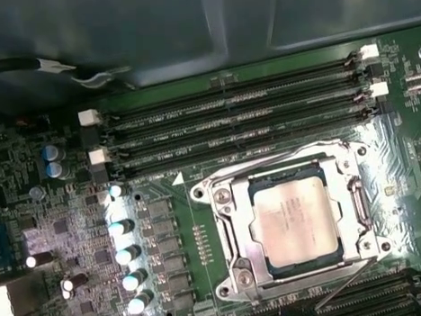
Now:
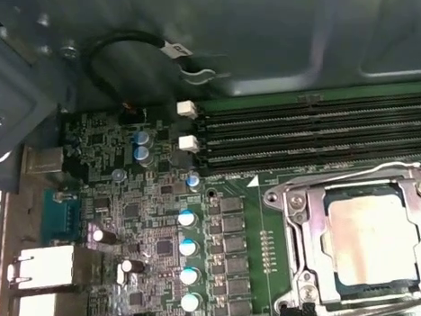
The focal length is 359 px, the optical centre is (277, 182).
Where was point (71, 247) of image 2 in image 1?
[4, 287]
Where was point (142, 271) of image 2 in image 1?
[86, 282]
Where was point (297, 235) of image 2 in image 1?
[227, 227]
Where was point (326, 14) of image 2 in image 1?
[215, 12]
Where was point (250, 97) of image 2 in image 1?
[159, 87]
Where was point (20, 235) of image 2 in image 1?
out of view
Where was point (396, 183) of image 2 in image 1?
[317, 162]
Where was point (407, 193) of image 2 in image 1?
[329, 171]
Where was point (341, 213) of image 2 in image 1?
[266, 201]
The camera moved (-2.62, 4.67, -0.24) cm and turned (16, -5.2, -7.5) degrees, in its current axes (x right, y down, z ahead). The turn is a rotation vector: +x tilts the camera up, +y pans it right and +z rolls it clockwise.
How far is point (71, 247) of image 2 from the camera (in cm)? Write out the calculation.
In image 1: (4, 287)
Lens distortion: too large to triangulate
Depth ≈ 15.5 cm
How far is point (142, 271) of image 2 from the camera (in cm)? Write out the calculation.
In image 1: (86, 282)
Lens distortion: small
Without the rotation = (86, 282) rotated by (-16, 5.2, 7.5) degrees = (88, 367)
Parallax in y = 367 − 271 = 96 px
Pixels from centre = 367 − 182 = 185 px
Depth = (focal length × move down − pixels from centre × move ahead) / parallax = (359 × 4.67 − 185 × (-0.24)) / 96 = (1676.53 − (-44.4)) / 96 = 1720.93 / 96 = 17.9 cm
